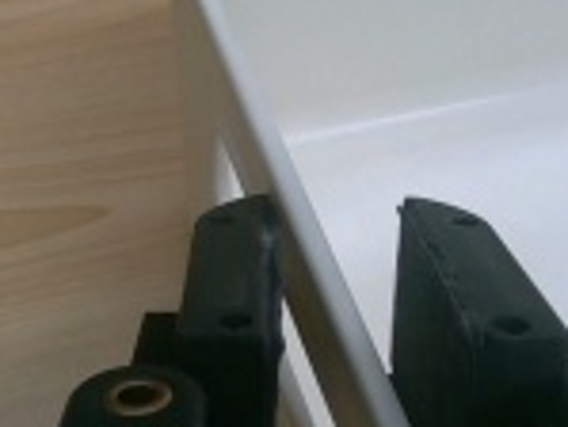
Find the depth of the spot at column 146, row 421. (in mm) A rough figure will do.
about 69 millimeters
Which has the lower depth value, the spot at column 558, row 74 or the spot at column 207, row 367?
the spot at column 207, row 367
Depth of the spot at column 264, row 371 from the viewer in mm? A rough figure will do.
about 78 millimeters
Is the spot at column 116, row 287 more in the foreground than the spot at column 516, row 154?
yes
